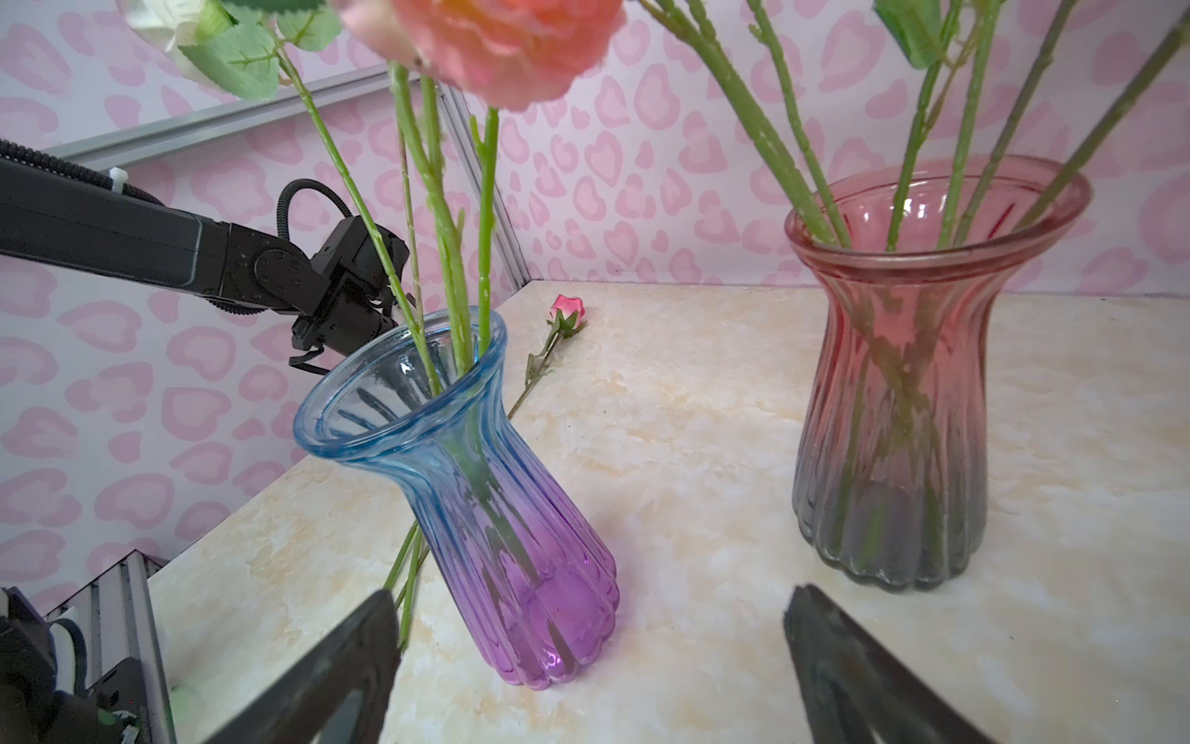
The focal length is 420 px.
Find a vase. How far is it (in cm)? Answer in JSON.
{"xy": [527, 564], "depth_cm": 22.7}
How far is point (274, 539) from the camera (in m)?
0.487
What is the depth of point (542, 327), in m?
0.701
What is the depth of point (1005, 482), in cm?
29.0
